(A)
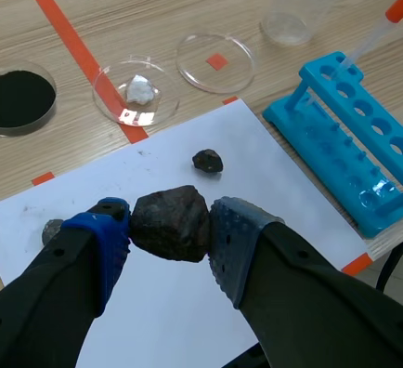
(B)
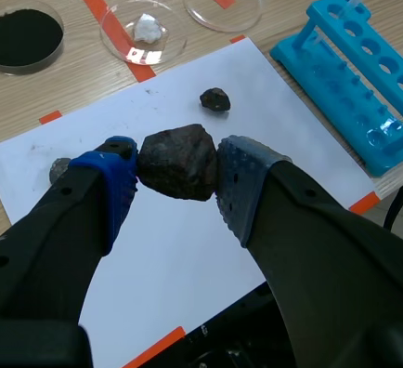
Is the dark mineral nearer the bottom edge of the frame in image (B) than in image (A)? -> No.
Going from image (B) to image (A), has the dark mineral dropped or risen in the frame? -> Dropped.
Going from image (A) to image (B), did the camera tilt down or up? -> Down.
